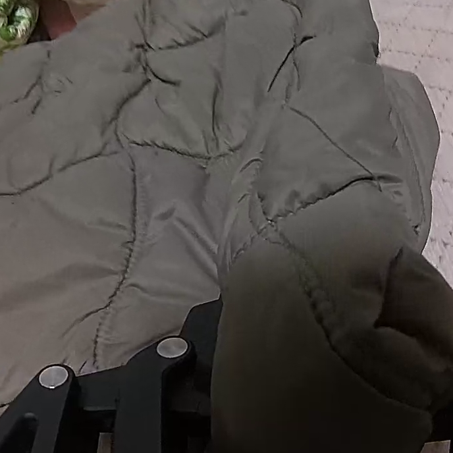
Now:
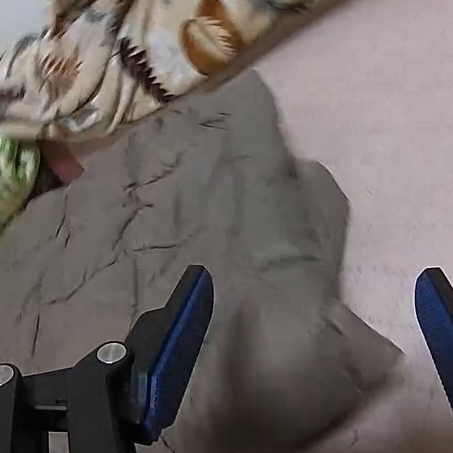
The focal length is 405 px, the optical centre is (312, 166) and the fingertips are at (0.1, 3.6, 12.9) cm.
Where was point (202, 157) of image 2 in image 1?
[250, 31]
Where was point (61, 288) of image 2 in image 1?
[12, 174]
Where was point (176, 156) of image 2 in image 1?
[213, 22]
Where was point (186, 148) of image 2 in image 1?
[228, 15]
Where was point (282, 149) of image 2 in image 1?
[369, 34]
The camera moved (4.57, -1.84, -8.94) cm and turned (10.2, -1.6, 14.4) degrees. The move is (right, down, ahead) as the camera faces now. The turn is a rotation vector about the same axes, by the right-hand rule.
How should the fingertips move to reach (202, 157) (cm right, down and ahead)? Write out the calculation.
Match in image 1: (250, 31)
Lens distortion: small
With the camera's turn undone = (250, 31) rotated by (-10.2, 1.6, -14.4) degrees = (242, 124)
Parallax in x = 242 − 202 = 40 px
Pixels from centre = 242 − 312 = -70 px
Depth = (focal length × move right − pixels from centre × move ahead) / parallax = (405 × 4.57 − (-70) × (-8.94)) / 40 = (1850.85 − 625.8) / 40 = 1225.05 / 40 = 30.6 cm
Right of the camera ≈ -8.5 cm
Down from the camera ≈ -0.7 cm
Offset = (right, down, depth) − fingertips = (-8.5, -0.7, 30.6) − (0.1, 3.6, 12.9) = (-8.6, -4.3, 17.7) cm
Between the fingers? no
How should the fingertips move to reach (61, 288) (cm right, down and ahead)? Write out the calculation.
Match in image 1: (12, 174)
Lens distortion: too large to triangulate
Estimated depth ≈ 23.8 cm
Right of the camera ≈ -17.8 cm
Down from the camera ≈ 8.6 cm
Offset = (right, down, depth) − fingertips = (-17.8, 8.6, 23.8) − (0.1, 3.6, 12.9) = (-17.9, 5.0, 10.9) cm
Between the fingers? no
